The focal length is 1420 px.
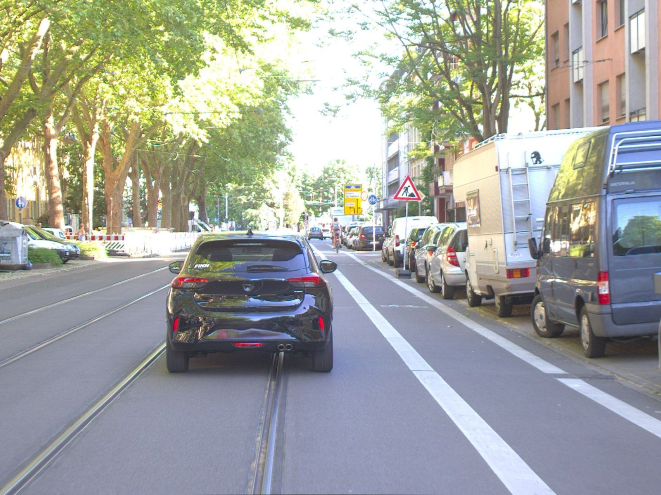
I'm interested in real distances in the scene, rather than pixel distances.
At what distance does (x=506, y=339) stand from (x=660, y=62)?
23.4m

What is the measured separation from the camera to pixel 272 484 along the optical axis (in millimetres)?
8397

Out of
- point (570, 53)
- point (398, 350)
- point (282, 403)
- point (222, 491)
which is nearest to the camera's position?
point (222, 491)

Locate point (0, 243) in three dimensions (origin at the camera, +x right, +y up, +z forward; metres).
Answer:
(-10.09, 0.11, 43.18)

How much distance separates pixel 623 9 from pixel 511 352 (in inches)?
1226

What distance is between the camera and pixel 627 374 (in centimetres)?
1524

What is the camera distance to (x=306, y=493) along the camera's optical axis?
802 cm

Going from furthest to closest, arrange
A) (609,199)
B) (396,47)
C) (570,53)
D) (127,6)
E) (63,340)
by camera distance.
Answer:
(396,47) → (570,53) → (127,6) → (63,340) → (609,199)

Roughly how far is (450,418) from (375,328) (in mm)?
9241

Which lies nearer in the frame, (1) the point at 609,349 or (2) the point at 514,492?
(2) the point at 514,492

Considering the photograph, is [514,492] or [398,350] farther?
[398,350]

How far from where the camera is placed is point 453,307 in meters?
26.2

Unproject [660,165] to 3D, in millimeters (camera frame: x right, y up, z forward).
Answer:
(3721, 920, 16007)

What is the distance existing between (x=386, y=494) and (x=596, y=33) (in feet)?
142

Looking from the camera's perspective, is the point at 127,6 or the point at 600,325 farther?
the point at 127,6

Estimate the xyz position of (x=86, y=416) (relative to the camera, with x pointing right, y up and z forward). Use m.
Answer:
(-1.94, -1.34, 11.25)

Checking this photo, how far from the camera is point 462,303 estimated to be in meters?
27.6

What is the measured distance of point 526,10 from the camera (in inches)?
2468

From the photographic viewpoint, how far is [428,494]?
8035mm

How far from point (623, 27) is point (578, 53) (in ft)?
26.8

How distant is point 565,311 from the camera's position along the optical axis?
1910cm

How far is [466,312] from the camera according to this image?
25.2m

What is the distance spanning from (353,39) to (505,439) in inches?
2100
